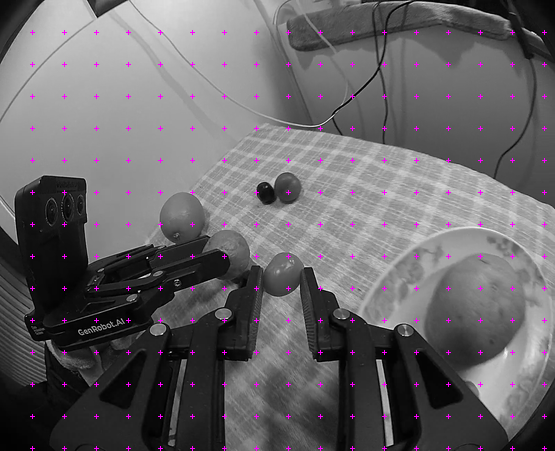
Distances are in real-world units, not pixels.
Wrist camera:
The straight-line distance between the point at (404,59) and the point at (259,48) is 12 inches.
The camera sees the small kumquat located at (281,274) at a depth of 5 inches.
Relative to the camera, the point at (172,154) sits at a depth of 13 inches.
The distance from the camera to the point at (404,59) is 9 inches.
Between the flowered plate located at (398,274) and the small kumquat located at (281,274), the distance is 3 inches.
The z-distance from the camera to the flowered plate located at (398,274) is 5 inches.
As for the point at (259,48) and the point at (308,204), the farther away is the point at (259,48).
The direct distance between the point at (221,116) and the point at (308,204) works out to 11 inches.
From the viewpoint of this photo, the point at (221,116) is 15 inches away.
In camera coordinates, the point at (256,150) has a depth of 14 inches.
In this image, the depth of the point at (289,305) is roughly 7 inches.
